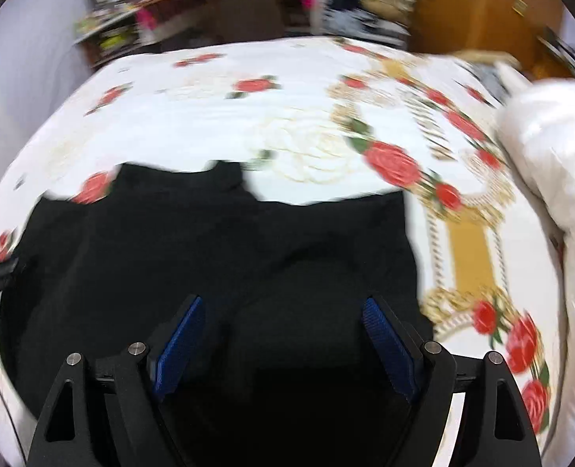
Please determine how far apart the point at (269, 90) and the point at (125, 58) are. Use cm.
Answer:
roughly 86 centimeters
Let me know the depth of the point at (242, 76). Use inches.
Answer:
roughly 20 inches
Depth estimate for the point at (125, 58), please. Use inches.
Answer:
roughly 27 inches
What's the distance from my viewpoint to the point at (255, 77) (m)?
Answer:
roughly 0.49 meters
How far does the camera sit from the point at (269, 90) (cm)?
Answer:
roughly 45 centimeters
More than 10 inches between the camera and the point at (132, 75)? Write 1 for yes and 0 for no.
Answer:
1
